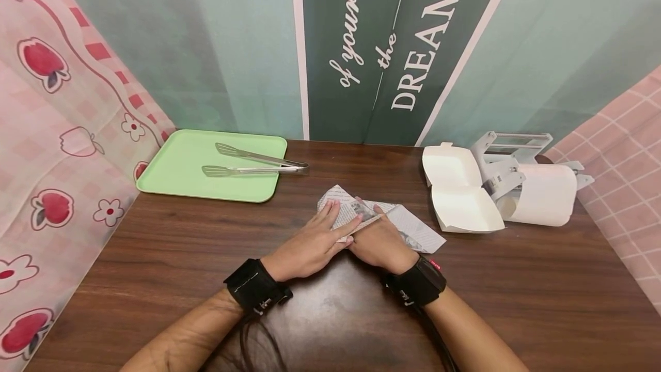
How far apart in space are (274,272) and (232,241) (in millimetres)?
166

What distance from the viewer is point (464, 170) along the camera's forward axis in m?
0.56

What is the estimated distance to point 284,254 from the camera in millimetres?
356

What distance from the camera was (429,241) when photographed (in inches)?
18.35

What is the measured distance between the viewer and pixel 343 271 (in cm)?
44.0

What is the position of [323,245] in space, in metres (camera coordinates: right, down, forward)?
(-0.003, 0.103, 0.374)

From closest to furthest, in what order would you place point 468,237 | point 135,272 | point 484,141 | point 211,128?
point 135,272 → point 468,237 → point 484,141 → point 211,128

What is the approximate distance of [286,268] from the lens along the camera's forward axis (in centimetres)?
34.4

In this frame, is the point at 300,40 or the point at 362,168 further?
the point at 362,168

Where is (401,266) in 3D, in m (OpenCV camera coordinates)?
(0.112, 0.131, 0.349)

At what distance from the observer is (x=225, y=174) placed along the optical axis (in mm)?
539

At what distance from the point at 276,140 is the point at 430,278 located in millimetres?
477

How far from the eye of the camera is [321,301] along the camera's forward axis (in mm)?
410

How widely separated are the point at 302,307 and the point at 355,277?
10.7 cm

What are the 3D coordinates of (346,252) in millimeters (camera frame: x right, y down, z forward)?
(41, 142, 458)

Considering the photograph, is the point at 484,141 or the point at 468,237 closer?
the point at 468,237

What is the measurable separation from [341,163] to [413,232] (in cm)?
24.8

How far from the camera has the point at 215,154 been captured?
580mm

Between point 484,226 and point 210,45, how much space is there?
63.6cm

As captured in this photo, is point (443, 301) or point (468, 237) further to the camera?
point (468, 237)

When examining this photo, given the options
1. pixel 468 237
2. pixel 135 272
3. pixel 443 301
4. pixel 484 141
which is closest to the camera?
pixel 443 301

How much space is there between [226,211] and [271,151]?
0.19 metres

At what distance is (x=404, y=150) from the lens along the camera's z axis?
0.64m
